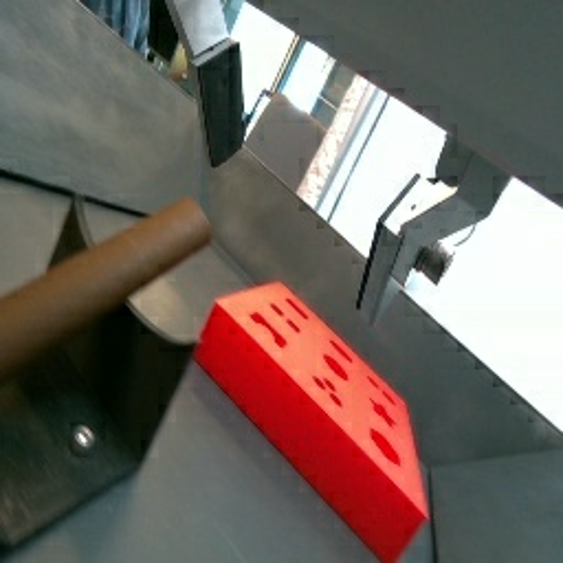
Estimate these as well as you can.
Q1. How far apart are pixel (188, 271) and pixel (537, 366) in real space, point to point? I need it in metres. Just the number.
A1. 0.565

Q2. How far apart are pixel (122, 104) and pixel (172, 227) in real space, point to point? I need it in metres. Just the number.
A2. 0.366

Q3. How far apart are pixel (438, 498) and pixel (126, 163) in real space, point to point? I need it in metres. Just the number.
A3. 0.545

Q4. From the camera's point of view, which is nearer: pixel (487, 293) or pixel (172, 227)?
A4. pixel (172, 227)

